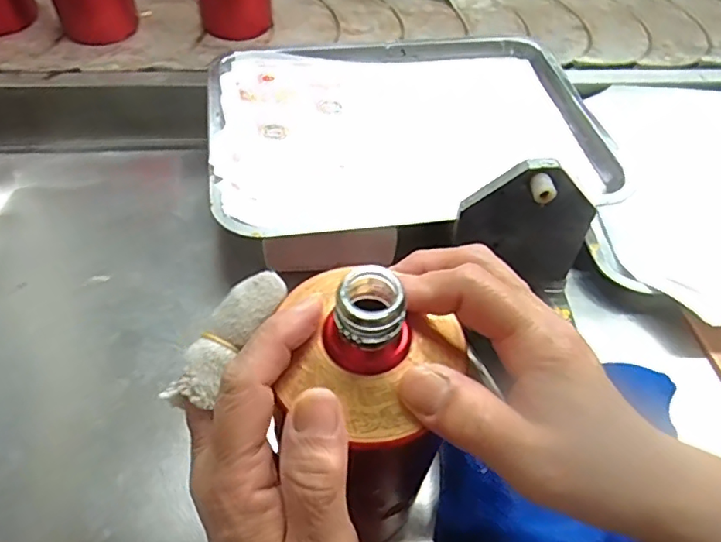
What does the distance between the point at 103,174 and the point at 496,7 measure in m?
0.520

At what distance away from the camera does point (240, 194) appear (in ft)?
1.410

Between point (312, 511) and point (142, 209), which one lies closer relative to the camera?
point (312, 511)

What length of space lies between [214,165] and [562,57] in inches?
17.25

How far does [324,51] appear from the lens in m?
0.574

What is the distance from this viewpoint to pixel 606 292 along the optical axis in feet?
1.519

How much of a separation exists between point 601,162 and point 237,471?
0.418 m

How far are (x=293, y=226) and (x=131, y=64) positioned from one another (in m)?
0.318

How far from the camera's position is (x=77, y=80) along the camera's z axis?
1.843ft

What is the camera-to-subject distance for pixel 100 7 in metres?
0.603

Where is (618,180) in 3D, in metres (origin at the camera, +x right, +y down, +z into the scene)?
(0.215, -0.075, 0.462)

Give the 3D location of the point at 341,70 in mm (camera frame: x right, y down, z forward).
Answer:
(-19, -204, 563)

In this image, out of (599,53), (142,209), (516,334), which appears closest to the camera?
(516,334)

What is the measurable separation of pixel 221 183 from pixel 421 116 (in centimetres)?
21.2

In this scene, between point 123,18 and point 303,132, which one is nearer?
point 303,132

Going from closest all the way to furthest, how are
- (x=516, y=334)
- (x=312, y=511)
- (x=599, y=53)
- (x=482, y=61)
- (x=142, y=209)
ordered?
(x=312, y=511), (x=516, y=334), (x=142, y=209), (x=482, y=61), (x=599, y=53)

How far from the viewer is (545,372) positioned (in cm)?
20.1

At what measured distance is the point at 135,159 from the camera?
563 mm

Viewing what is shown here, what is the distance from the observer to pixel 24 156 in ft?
1.861

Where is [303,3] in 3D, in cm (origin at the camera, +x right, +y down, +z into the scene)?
(-7.0, -32.8, 67.9)

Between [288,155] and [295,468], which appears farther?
[288,155]

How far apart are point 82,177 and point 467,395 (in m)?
0.508

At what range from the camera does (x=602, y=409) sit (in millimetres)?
201
